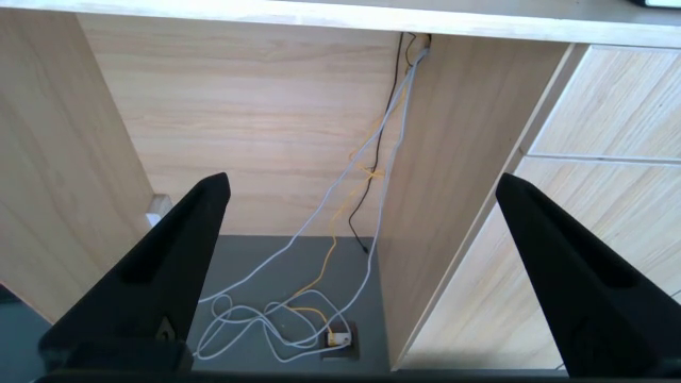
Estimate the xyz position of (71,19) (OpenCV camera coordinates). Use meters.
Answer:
(-0.541, -0.365, 0.714)

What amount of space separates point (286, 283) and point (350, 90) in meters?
0.619

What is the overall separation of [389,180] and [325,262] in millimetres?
351

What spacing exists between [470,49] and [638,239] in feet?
1.171

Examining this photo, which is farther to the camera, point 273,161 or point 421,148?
point 273,161

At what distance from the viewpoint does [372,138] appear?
933mm

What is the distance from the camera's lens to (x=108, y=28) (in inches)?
28.98

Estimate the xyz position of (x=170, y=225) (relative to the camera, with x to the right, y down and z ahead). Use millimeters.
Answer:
(-45, 6, 95)

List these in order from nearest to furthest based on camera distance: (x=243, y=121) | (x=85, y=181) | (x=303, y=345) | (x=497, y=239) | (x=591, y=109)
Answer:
(x=591, y=109)
(x=497, y=239)
(x=85, y=181)
(x=243, y=121)
(x=303, y=345)

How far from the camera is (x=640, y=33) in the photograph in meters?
0.292

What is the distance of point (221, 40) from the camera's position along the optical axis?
76.0cm

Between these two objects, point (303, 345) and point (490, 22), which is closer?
point (490, 22)

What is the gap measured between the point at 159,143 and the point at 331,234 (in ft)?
1.963

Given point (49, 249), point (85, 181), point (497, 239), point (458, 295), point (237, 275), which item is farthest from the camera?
point (237, 275)

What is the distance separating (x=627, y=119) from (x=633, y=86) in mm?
38

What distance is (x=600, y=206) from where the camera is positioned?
44.4cm

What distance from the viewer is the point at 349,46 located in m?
0.768

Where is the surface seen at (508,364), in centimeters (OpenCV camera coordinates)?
(40.6, 39.8, 87.0)

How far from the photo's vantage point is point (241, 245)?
119.6cm

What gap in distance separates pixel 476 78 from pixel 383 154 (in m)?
0.467

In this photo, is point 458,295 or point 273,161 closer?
point 458,295

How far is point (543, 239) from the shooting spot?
9.6 centimetres

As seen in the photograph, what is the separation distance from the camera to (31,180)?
2.081 feet
